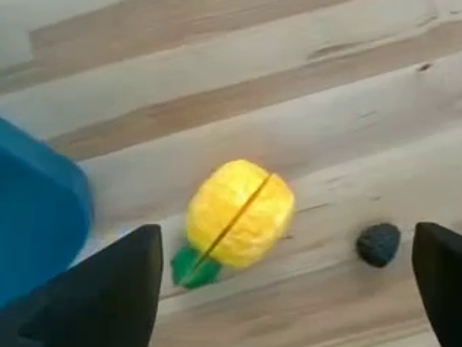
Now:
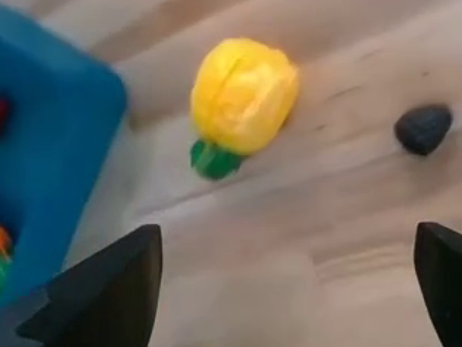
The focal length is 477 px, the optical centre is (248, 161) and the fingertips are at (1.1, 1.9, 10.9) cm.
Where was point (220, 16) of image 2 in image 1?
[207, 129]
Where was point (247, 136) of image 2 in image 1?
[253, 256]
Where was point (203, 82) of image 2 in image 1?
[215, 203]
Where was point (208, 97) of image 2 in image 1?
[223, 219]
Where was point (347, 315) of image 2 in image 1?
out of view
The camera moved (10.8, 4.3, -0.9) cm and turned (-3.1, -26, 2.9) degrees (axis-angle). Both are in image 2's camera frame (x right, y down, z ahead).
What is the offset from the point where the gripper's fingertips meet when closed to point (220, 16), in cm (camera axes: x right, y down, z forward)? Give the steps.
Match in image 1: (207, 129)
Lens distortion: small
With the camera's turn undone = (207, 129) rotated by (3.1, 26, -2.9) degrees = (430, 96)
Shift in x = 430 - 220 = 210 px
Pixels from centre = 430 - 248 = 182 px
Depth = (focal length × move right - pixels from centre × move ahead) / shift = (477 × 10.8 - 182 × (-0.9)) / 210 = (5151.6 - (-163.8)) / 210 = 5315.4 / 210 = 25.3 cm
Right of the camera = (x - centre x) × depth / focal length = (220 - 248) × 25.3 / 477 = -1.5 cm
Down from the camera = (y - centre y) × depth / focal length = (16 - 161) × 25.3 / 477 = -7.7 cm
Offset = (right, down, depth) - fingertips = (-1.5, -7.7, 25.3) - (1.1, 1.9, 10.9) = (-2.6, -9.6, 14.4) cm
Would closing now pinch that exact spot? no
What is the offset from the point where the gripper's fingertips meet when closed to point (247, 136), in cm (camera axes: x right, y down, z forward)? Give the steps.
Match in image 1: (253, 256)
Lens distortion: small
With the camera's turn undone = (253, 256) rotated by (3.1, 26, -2.9) degrees = (491, 232)
Shift in x = 491 - 247 = 244 px
Pixels from centre = 491 - 248 = 243 px
Depth = (focal length × move right - pixels from centre × move ahead) / shift = (477 × 10.8 - 243 × (-0.9)) / 244 = (5151.6 - (-218.7)) / 244 = 5370.3 / 244 = 22.0 cm
Right of the camera = (x - centre x) × depth / focal length = (247 - 248) × 22.0 / 477 = 0.0 cm
Down from the camera = (y - centre y) × depth / focal length = (136 - 161) × 22.0 / 477 = -1.2 cm
Offset = (right, down, depth) - fingertips = (0.0, -1.2, 22.0) - (1.1, 1.9, 10.9) = (-1.1, -3.1, 11.1) cm
Would closing now pinch that exact spot? no
